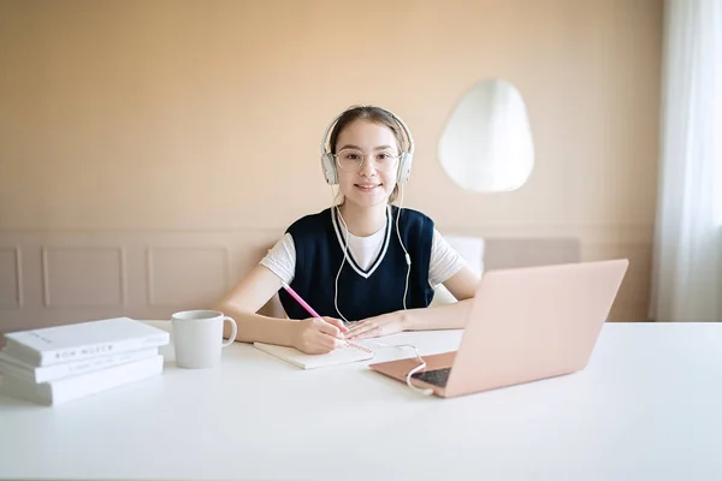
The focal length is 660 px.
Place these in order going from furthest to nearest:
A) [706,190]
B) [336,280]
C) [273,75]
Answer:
1. [273,75]
2. [706,190]
3. [336,280]

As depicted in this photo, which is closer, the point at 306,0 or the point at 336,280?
the point at 336,280

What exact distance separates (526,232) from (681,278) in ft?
2.90

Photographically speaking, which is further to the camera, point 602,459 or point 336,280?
point 336,280

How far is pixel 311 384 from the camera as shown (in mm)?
1052

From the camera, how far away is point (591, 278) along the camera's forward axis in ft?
3.44

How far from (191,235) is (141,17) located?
131 centimetres

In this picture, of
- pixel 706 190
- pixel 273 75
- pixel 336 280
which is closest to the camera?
pixel 336 280

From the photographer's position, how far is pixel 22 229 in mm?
3957

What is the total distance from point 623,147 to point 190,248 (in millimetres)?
2636

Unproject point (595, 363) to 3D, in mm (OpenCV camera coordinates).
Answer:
(423, 223, 1187)

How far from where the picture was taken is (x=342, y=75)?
386cm

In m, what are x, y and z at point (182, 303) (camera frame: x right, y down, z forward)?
(-1.09, 0.39, 4.00)

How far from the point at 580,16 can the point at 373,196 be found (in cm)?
276

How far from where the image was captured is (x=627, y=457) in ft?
2.58

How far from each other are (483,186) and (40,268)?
2.71 meters

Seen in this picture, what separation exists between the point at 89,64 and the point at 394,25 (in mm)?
1813

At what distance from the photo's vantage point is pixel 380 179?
63.9 inches

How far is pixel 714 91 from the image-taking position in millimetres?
3201

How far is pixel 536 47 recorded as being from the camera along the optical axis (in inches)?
151

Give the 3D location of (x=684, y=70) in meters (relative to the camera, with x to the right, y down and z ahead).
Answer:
(1.69, -0.89, 3.43)

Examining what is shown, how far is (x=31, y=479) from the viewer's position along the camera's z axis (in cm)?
71

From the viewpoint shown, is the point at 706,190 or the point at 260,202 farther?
the point at 260,202
